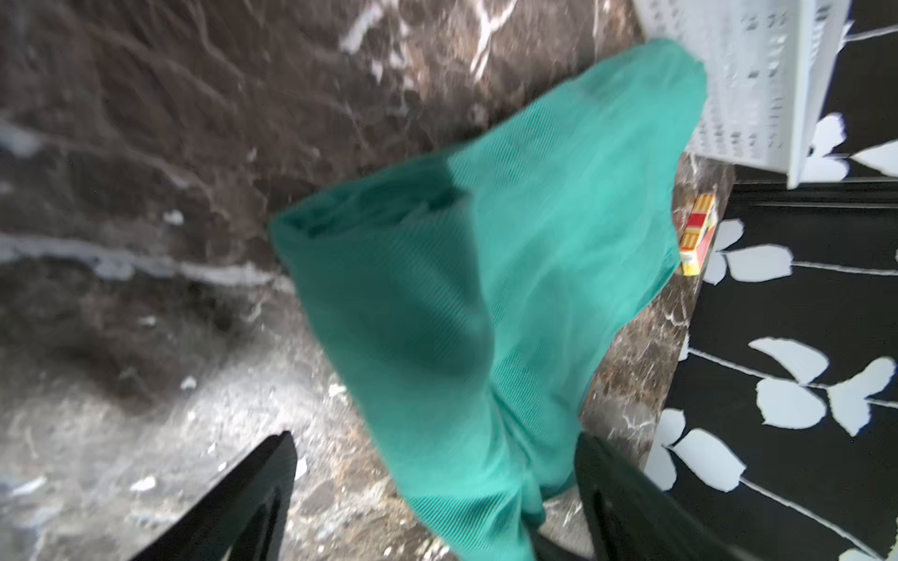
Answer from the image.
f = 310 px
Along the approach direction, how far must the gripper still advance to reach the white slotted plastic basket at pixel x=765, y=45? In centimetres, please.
18.7

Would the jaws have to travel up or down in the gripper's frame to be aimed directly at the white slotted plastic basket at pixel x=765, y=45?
up

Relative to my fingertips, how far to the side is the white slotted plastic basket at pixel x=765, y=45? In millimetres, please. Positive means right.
214

